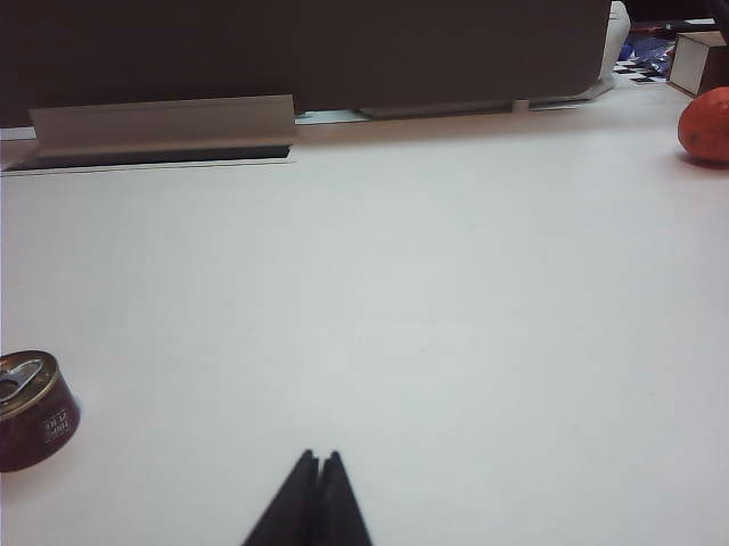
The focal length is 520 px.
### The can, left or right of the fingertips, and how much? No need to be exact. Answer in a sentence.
The TCP must translate sideways to align with the can, by 164 mm to the left.

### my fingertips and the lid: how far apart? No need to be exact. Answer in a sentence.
The gap from the gripper tips to the lid is around 256 mm.

